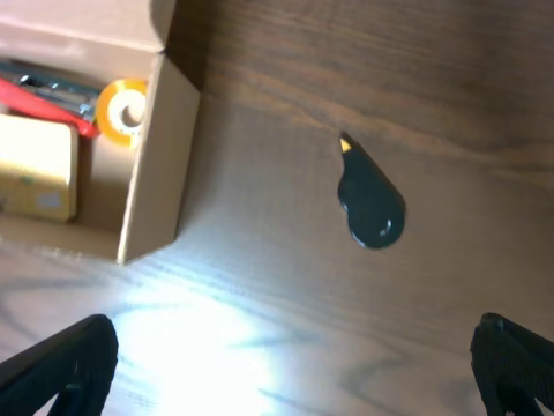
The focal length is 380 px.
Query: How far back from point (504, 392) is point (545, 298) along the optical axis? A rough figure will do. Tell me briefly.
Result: Approximately 24 cm.
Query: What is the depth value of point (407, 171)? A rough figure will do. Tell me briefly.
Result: Depth: 32 cm.
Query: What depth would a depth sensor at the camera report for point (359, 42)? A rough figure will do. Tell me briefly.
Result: Estimated at 32 cm.
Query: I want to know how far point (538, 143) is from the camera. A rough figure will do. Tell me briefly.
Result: It's roughly 32 cm from the lens.
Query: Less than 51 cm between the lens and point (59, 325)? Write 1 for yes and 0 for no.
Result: 1
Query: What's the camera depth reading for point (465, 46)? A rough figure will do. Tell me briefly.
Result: Estimated at 32 cm.
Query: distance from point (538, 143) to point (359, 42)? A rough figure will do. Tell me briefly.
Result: Roughly 18 cm in a straight line.
